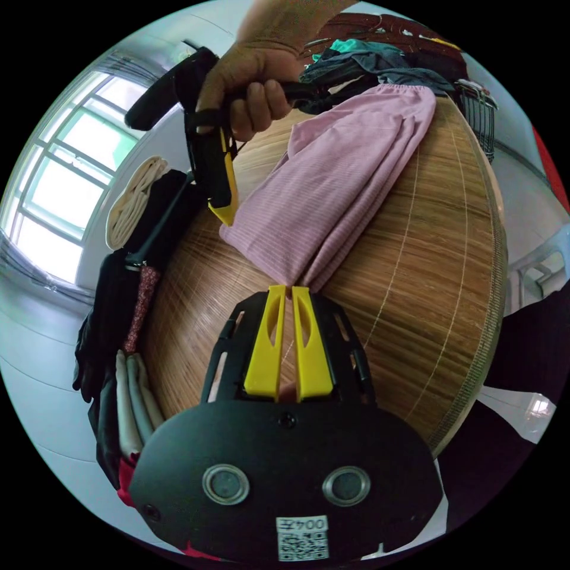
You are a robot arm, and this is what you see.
Depth to pixel (342,398), please. Answer in millimeters. Just the number.
58
Depth to pixel (228,370), please. Answer in millimeters. Just the number.
67
Depth to pixel (310,272), please. Answer in millimeters. Just the number.
142
